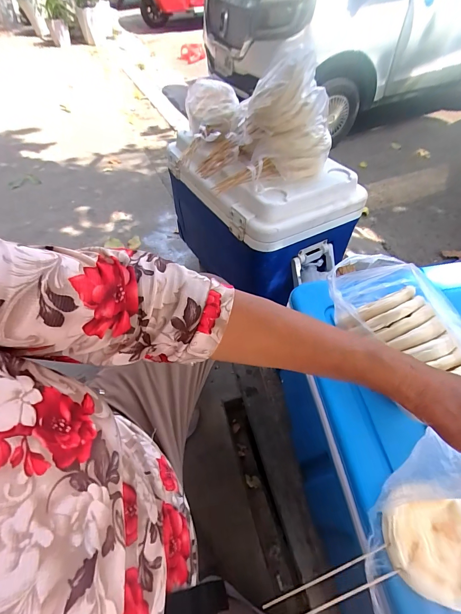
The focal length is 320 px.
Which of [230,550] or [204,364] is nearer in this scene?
[204,364]

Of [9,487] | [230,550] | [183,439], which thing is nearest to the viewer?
[9,487]

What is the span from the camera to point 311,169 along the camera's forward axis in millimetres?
685

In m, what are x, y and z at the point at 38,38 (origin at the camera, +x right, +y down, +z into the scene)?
(-1.186, -1.663, 1.975)

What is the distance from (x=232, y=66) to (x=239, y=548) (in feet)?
9.11

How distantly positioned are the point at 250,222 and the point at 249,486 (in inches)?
24.81

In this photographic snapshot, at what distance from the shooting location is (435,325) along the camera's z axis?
0.42m

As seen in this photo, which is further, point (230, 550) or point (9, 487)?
point (230, 550)

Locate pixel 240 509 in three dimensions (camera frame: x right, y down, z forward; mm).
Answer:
(23, 477, 751)

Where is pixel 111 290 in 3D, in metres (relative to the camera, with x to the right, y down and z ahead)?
(-0.090, -0.013, 0.242)

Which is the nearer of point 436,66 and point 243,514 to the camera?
point 243,514

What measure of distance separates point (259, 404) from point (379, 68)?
2.38 m

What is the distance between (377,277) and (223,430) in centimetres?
59.6

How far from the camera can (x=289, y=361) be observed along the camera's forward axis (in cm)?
29.1

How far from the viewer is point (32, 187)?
5.465ft

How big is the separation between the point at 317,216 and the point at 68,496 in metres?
0.65

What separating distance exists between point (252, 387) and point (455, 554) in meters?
0.54

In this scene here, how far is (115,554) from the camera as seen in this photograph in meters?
0.22

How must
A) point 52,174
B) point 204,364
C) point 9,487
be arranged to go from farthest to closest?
point 52,174 → point 204,364 → point 9,487

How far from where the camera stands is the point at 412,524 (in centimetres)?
37.6

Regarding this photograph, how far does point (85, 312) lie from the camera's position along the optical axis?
0.23m

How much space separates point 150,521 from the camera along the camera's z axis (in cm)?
28.9

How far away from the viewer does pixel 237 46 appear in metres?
1.97
